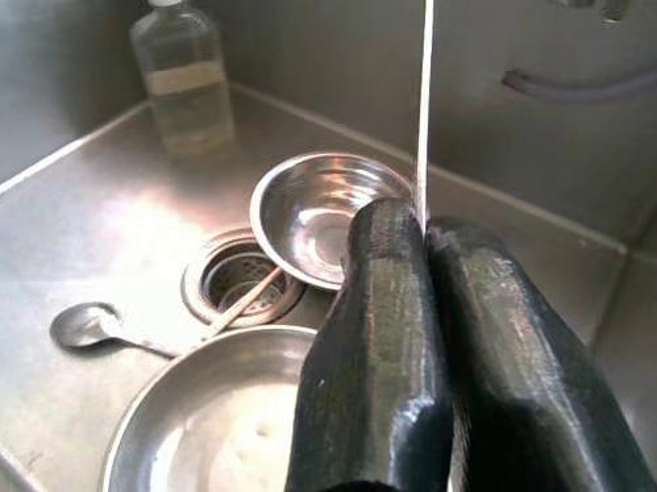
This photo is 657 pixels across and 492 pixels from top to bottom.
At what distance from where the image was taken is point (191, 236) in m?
0.48

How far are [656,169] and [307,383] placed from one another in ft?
1.30

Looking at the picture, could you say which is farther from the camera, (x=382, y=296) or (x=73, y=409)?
(x=73, y=409)

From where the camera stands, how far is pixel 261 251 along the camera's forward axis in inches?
18.35

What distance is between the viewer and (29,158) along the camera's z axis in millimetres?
511

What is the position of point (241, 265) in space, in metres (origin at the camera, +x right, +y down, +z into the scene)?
(-0.074, 0.016, 0.463)

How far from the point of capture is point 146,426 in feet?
1.06

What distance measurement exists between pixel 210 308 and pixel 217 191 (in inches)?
5.36

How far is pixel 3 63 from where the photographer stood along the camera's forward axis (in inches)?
17.73

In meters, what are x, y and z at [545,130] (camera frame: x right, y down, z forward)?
(0.174, -0.092, 0.406)

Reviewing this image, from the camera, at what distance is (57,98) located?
0.51m

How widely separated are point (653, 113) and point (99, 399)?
0.43 meters

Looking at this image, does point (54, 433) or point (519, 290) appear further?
point (54, 433)

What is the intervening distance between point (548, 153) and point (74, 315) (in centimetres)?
40.0

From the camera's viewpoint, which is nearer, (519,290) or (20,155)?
(519,290)

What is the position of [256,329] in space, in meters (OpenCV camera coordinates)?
(-0.048, 0.057, 0.365)

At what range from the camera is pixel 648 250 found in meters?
0.33

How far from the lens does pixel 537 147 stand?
1.378 ft

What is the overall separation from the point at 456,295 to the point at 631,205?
399 millimetres

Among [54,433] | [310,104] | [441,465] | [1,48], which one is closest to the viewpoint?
[441,465]

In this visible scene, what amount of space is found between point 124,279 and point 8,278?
3.75 inches

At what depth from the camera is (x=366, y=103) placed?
507mm

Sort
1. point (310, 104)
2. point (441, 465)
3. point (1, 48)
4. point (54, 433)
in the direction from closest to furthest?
point (441, 465)
point (54, 433)
point (1, 48)
point (310, 104)
